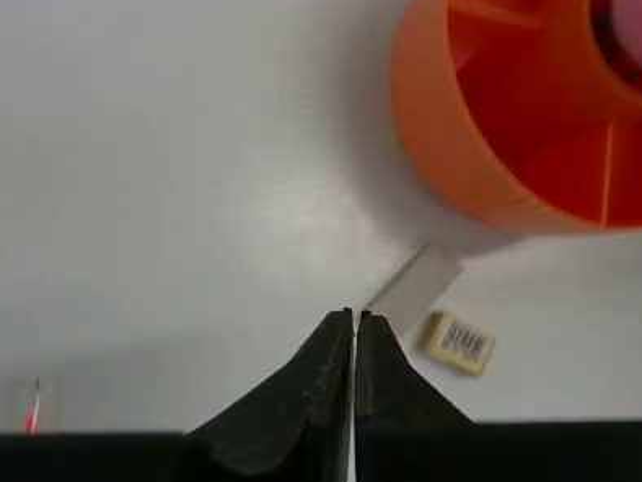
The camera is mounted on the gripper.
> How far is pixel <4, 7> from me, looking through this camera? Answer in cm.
28.9 centimetres
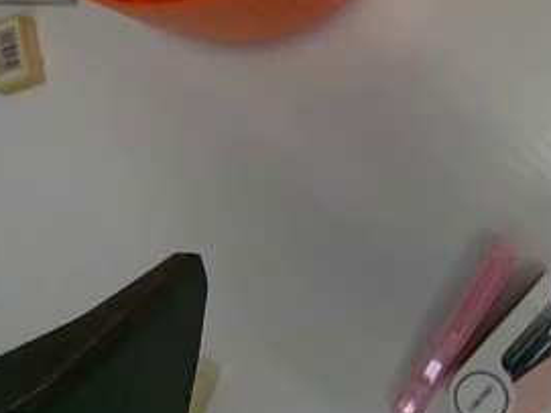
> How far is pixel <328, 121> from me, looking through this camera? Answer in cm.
34.7 centimetres
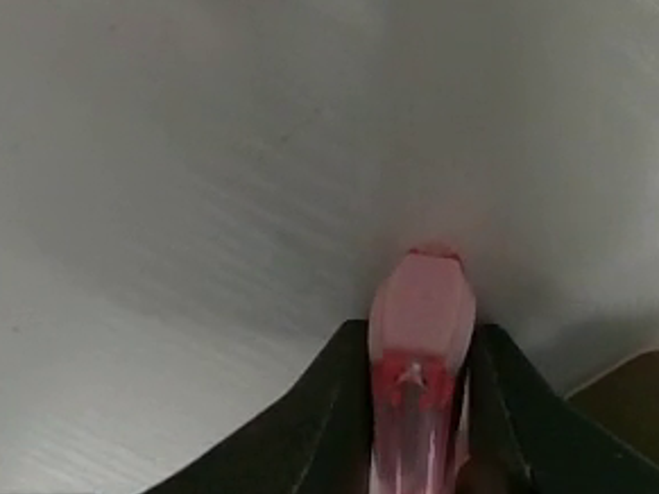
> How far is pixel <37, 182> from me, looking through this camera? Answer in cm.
14.5 centimetres
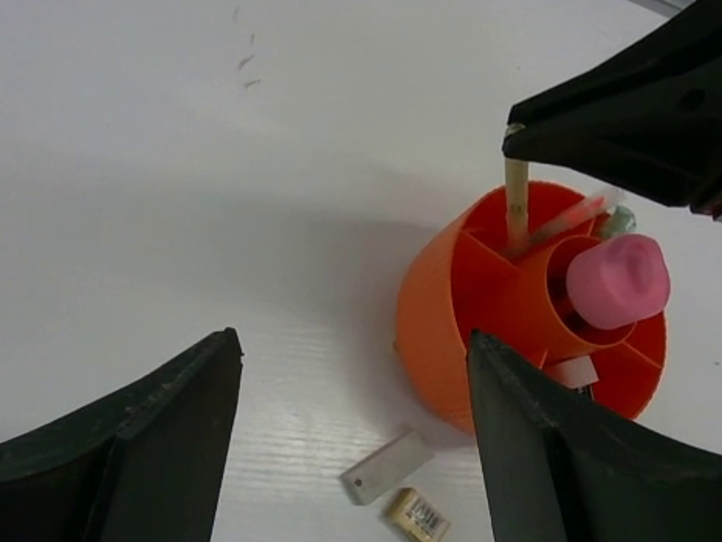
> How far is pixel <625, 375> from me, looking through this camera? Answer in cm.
36.2 centimetres
